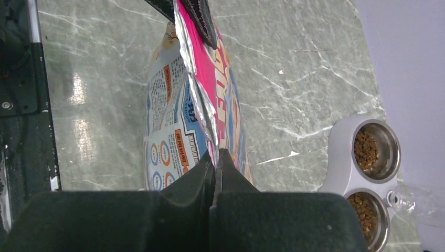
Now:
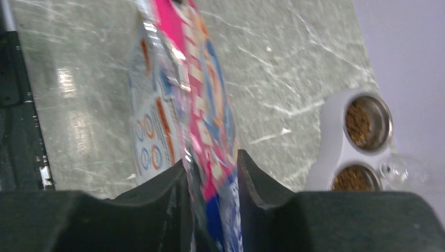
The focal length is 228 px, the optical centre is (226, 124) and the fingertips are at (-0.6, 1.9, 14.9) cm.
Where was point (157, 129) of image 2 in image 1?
[174, 159]
